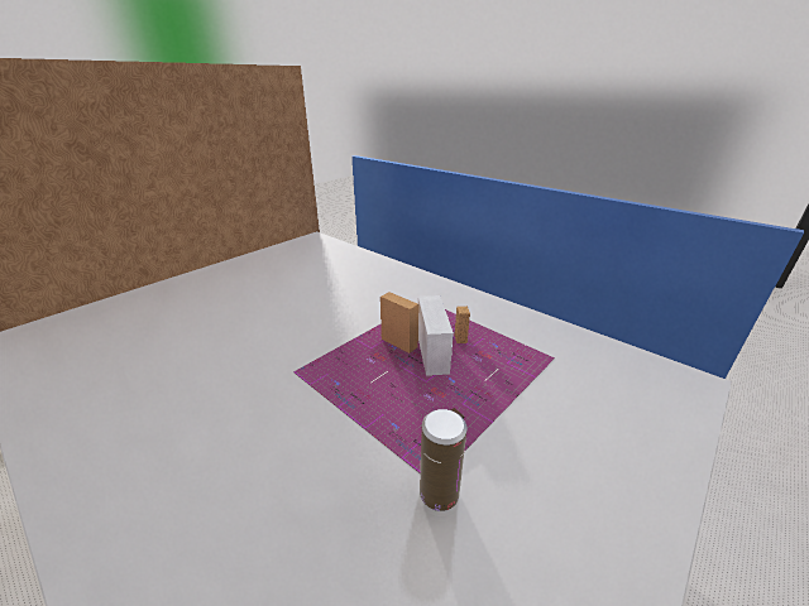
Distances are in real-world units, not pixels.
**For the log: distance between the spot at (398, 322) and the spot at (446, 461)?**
361 mm

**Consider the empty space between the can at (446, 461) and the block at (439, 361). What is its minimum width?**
215 mm

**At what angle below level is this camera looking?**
30°

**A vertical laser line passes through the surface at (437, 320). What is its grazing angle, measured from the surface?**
90°

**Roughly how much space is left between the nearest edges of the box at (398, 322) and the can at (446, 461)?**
284 mm

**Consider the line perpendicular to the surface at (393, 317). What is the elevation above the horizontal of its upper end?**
0°

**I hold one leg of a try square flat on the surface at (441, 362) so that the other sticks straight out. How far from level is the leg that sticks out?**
0°

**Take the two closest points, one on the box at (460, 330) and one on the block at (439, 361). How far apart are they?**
33 mm

